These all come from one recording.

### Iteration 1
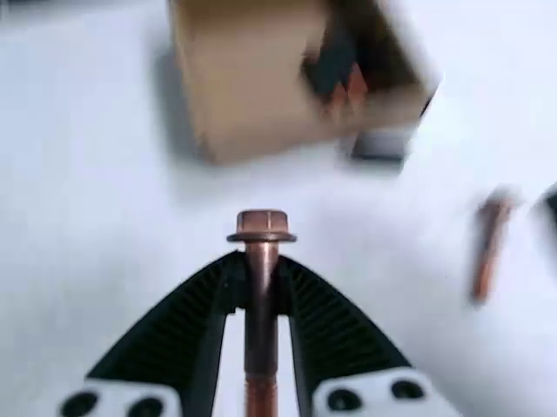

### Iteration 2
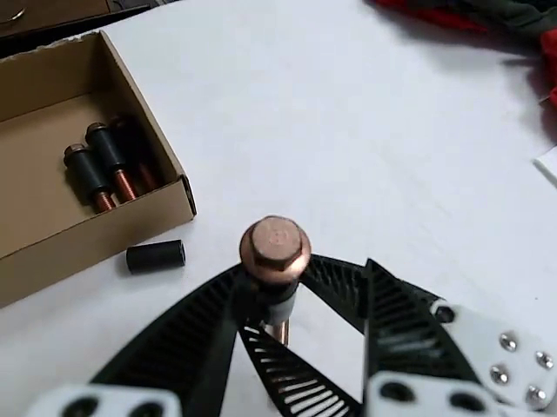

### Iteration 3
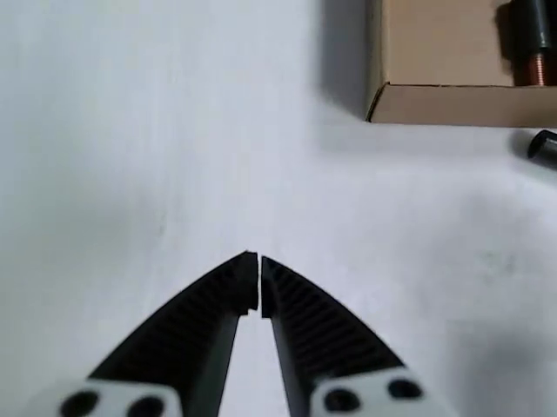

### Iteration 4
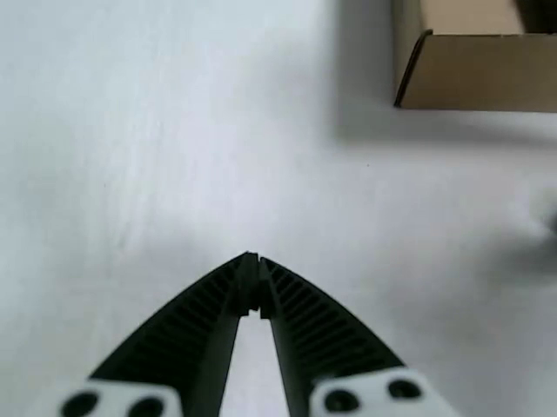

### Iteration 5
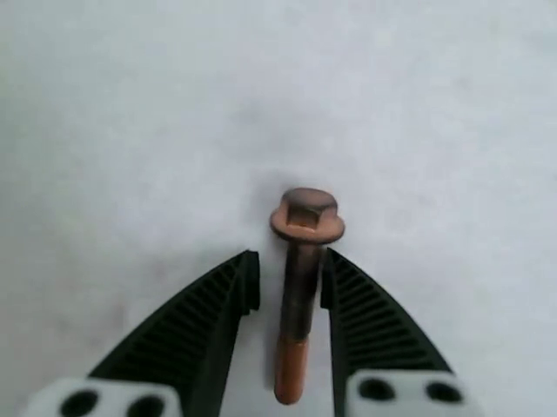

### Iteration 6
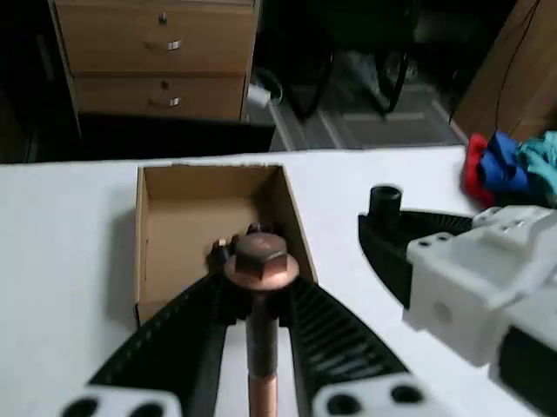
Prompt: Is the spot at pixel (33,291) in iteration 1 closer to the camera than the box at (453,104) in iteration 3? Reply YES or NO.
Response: NO

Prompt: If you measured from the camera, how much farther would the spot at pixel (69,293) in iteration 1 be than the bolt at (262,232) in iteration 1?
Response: 14.1 cm

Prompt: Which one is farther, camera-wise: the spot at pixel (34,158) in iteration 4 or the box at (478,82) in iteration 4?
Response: the spot at pixel (34,158) in iteration 4

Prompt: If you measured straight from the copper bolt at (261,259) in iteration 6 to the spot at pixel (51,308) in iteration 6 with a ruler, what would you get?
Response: 34.5 cm

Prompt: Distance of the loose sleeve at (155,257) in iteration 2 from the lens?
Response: 26.1 cm

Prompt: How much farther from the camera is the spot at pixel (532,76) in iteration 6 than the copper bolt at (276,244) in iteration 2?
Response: 154.3 cm

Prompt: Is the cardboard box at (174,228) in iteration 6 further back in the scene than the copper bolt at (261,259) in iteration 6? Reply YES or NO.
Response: YES

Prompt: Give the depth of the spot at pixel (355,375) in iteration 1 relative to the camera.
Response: 8.3 cm

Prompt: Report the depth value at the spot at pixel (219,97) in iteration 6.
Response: 134.0 cm

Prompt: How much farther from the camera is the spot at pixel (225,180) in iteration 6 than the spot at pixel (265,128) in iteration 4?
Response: 30.2 cm

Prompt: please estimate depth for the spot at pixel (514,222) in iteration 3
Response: 23.5 cm

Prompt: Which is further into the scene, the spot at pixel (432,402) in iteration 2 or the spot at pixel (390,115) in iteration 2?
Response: the spot at pixel (390,115) in iteration 2

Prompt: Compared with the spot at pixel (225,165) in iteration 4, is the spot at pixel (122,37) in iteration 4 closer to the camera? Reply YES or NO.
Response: NO

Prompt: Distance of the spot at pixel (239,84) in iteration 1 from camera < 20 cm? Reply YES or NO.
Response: NO

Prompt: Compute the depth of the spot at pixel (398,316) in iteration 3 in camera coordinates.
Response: 22.8 cm

